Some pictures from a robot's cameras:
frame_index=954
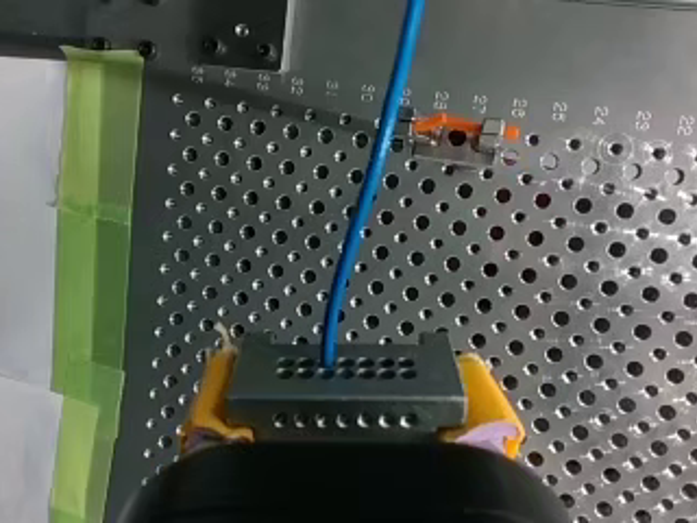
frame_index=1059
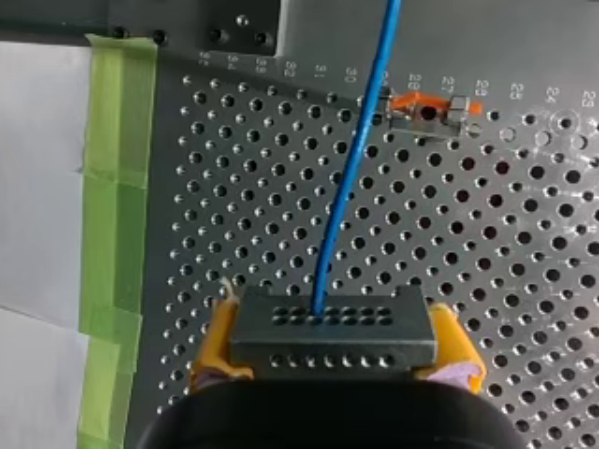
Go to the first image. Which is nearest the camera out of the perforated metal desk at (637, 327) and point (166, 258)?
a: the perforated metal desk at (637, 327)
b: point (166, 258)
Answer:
a: the perforated metal desk at (637, 327)
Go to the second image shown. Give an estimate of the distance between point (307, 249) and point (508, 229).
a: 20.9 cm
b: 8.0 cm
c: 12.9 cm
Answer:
c: 12.9 cm
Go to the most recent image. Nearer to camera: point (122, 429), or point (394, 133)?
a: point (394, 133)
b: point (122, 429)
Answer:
a: point (394, 133)
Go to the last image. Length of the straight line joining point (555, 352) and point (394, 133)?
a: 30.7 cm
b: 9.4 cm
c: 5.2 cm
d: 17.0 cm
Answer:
d: 17.0 cm
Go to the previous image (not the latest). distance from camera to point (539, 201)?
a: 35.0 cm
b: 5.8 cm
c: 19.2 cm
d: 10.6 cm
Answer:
a: 35.0 cm
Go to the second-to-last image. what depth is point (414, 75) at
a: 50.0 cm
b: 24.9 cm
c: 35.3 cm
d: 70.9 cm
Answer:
c: 35.3 cm
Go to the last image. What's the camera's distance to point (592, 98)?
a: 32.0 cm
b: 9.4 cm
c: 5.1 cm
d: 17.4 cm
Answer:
a: 32.0 cm
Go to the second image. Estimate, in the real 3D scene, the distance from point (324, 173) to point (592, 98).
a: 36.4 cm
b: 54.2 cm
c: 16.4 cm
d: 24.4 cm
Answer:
c: 16.4 cm
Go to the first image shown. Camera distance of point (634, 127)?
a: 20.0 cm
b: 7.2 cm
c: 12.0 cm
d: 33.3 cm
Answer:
d: 33.3 cm
